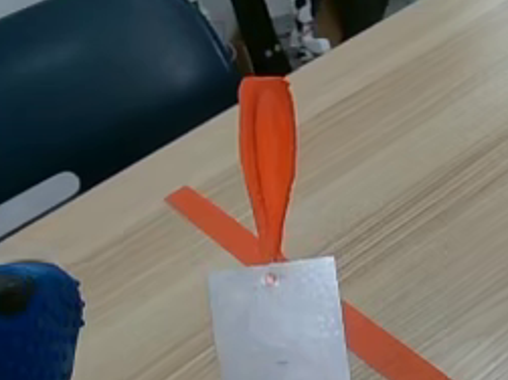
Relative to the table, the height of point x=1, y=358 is 21.9 cm.
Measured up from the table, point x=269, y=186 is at 14.5 cm.
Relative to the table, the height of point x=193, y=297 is 0.0 cm.
